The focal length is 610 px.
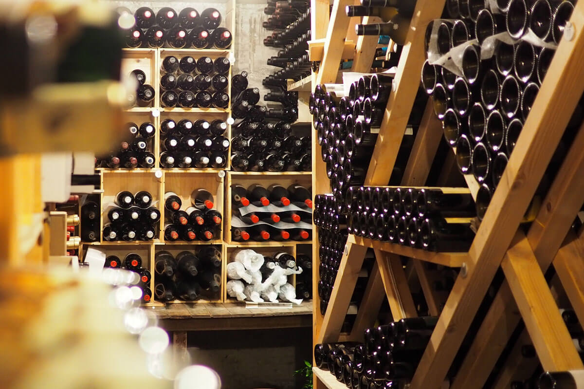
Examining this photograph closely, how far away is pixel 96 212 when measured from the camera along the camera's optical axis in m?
4.71

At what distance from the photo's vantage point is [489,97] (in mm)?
1701

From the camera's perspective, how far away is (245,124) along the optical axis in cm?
500

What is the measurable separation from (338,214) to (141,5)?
3.16 meters

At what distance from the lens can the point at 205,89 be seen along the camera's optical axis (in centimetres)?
486

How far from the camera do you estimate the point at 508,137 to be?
1644mm

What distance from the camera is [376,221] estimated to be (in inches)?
91.8

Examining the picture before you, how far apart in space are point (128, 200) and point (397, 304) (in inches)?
112

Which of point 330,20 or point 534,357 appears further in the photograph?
point 330,20

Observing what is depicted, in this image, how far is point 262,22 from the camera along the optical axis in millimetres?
5359

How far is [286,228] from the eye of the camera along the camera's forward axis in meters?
4.77

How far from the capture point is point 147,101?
15.9ft

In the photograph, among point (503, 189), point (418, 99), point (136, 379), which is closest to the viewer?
point (136, 379)

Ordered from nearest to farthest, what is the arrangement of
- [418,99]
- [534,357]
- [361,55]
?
[534,357], [418,99], [361,55]

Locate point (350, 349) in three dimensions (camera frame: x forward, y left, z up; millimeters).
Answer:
(2959, -285, -752)

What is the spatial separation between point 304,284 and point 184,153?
142cm

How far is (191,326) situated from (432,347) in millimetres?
2595

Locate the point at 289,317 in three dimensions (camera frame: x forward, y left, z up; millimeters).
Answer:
(4414, 16, -889)

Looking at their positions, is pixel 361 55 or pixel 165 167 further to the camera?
pixel 165 167

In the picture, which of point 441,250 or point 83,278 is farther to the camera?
point 441,250

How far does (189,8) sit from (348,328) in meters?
2.92

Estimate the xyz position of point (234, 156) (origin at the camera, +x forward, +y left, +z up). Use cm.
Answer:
(483, 45, 30)

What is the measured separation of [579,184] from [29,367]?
1.59 metres
